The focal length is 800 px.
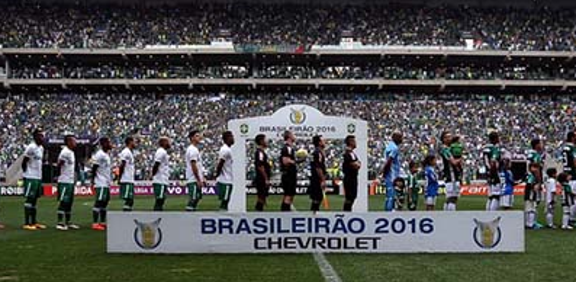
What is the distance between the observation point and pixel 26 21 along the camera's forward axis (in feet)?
174

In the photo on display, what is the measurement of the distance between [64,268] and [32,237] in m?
4.65

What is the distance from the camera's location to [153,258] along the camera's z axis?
11595 millimetres

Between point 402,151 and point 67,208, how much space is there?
97.6 ft

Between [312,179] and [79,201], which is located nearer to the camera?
[312,179]

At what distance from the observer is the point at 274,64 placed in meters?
52.9

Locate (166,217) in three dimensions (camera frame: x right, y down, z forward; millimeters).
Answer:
(-1792, 1112, 12020)

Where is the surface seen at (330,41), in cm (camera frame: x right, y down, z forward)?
(277, -654, 5241)

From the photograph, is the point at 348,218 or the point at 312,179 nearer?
the point at 348,218

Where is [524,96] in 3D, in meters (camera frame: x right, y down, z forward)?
(15.72, -2.94, 52.91)

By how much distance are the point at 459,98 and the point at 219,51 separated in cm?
1590

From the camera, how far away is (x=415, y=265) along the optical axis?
10.6 m

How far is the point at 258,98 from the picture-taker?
170 ft

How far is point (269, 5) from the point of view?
179 ft

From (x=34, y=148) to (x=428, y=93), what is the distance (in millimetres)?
39666

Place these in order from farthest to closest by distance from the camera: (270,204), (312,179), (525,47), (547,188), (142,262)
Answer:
(525,47) → (270,204) → (547,188) → (312,179) → (142,262)

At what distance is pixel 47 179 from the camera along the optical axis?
122 feet

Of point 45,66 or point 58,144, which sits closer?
point 58,144

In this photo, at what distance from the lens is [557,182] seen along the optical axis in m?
17.3

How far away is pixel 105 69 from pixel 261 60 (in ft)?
34.2

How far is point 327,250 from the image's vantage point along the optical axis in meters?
12.0

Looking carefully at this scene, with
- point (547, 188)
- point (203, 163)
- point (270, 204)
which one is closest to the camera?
point (547, 188)

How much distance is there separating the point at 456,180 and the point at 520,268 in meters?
6.12
